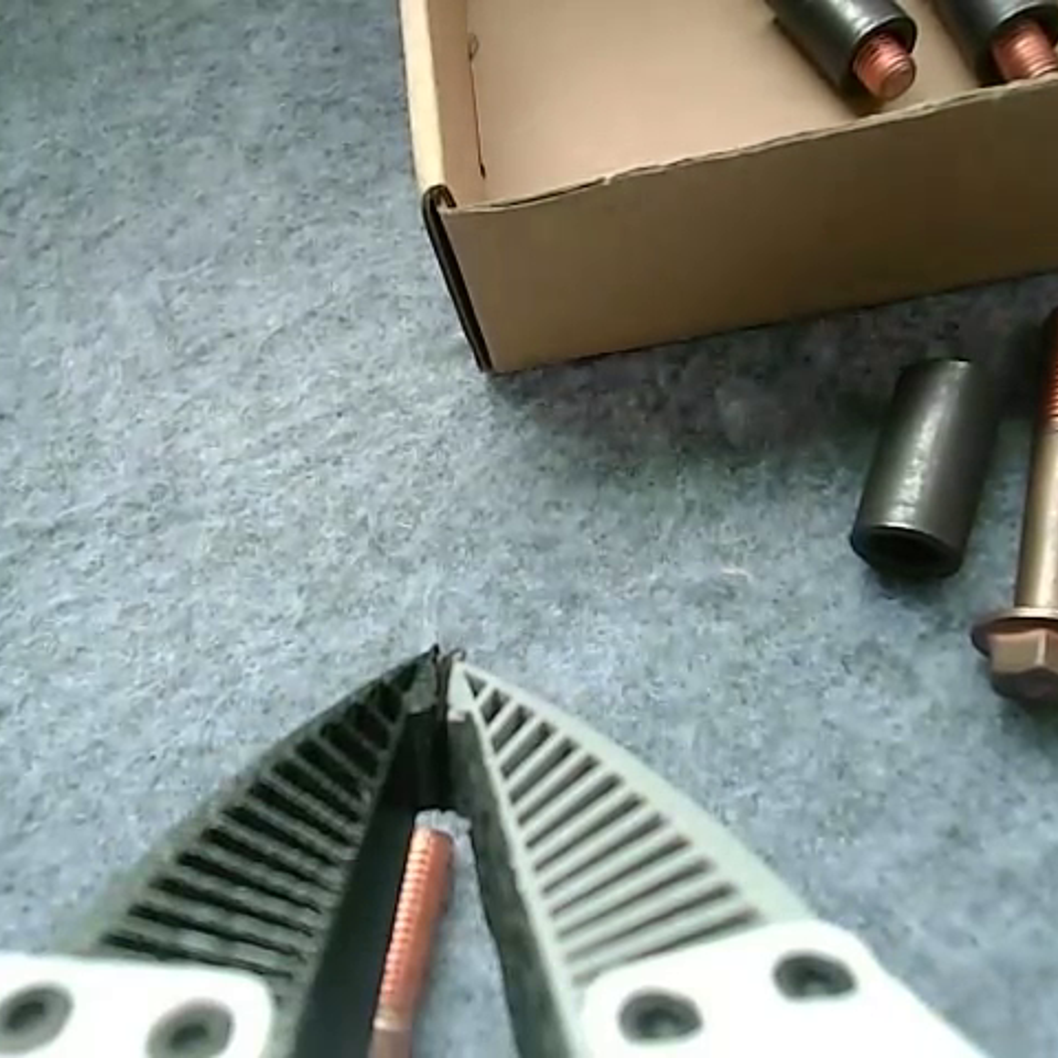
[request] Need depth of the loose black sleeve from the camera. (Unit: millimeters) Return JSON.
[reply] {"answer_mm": 163}
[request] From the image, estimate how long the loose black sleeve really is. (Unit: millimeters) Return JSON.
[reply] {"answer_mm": 38}
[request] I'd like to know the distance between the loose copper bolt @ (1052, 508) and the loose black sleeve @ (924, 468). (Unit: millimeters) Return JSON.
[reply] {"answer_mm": 22}
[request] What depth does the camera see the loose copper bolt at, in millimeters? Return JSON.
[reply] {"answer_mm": 163}
